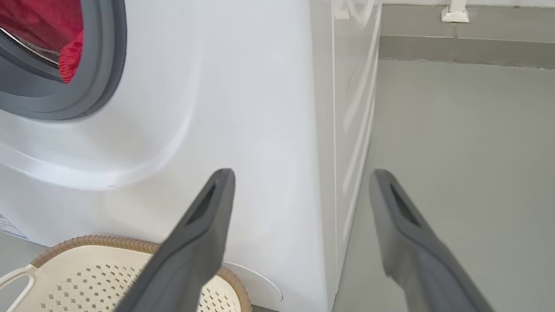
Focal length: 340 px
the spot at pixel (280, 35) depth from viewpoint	17.1 cm
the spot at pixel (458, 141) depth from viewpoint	64.6 cm
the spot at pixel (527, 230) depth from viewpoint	50.0 cm
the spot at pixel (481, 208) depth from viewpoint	53.7 cm
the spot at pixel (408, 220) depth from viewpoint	7.8 cm
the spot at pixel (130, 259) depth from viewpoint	42.2 cm
